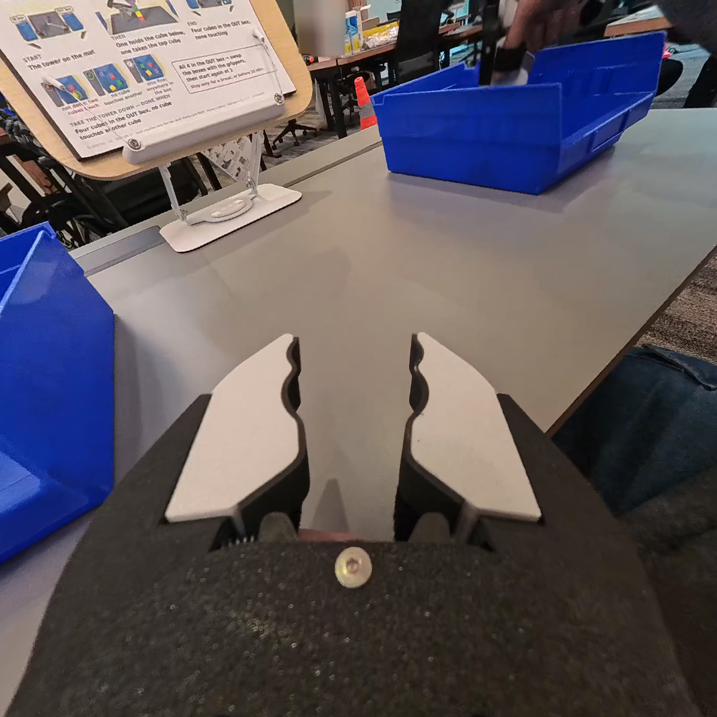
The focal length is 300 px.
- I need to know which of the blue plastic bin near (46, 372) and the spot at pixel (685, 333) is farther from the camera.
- the spot at pixel (685, 333)
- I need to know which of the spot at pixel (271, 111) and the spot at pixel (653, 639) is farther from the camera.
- the spot at pixel (271, 111)
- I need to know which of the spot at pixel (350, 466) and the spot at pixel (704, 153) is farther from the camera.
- the spot at pixel (704, 153)
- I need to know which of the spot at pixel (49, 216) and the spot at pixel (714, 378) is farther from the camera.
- the spot at pixel (49, 216)
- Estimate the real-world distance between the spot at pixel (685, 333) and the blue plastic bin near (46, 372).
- 152.3 cm
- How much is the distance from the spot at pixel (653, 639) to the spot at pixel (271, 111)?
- 54.0 cm
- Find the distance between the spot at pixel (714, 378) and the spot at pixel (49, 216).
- 259.3 cm
